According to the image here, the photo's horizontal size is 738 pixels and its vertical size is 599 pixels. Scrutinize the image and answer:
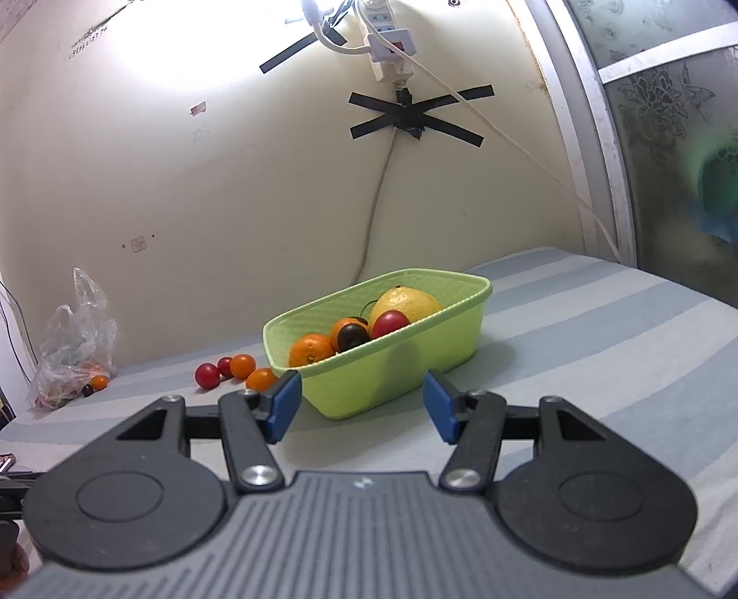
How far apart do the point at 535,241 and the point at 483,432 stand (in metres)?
0.506

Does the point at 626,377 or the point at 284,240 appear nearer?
the point at 626,377

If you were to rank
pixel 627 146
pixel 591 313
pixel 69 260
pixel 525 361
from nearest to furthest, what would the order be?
pixel 525 361, pixel 591 313, pixel 627 146, pixel 69 260

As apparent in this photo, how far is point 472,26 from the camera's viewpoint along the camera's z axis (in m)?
0.399

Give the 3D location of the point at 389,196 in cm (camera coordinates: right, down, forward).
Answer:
(4.3, -14.4, 48.4)

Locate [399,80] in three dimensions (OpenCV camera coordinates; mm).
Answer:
(57, -308, 421)

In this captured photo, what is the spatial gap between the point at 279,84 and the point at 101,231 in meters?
0.420

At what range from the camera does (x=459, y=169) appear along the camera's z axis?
468 millimetres

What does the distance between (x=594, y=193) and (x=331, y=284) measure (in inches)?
17.54

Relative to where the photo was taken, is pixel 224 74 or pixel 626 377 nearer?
pixel 626 377

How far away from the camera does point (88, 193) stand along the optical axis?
48.4 cm

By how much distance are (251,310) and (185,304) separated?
12.5cm

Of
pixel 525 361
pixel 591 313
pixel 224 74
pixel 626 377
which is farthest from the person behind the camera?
pixel 224 74

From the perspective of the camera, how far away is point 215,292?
20.89 inches

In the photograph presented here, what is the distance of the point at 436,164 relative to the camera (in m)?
0.468

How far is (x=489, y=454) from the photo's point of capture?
0.062 m

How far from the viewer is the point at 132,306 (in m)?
0.542

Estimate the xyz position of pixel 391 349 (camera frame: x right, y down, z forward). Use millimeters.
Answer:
(20, 33, 209)

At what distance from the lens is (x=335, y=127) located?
1.501ft

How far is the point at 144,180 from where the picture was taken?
0.481 metres

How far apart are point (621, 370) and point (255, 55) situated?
0.593 m

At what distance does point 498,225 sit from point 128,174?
2.062ft

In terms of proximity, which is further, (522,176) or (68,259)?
(68,259)
